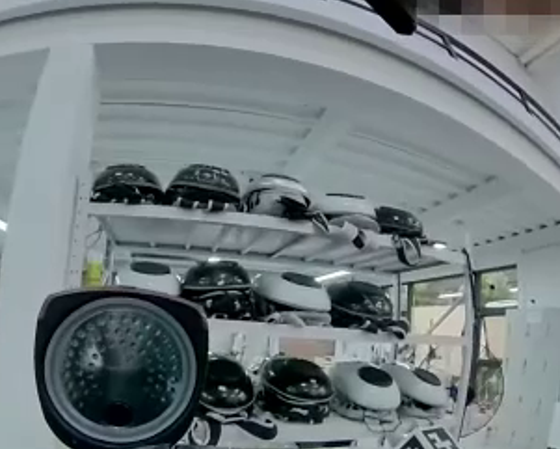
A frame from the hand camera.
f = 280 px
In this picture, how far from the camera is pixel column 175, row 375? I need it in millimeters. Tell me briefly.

Roughly 361 mm from the viewpoint.

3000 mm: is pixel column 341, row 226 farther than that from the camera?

No.

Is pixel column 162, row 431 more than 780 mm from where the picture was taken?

No.

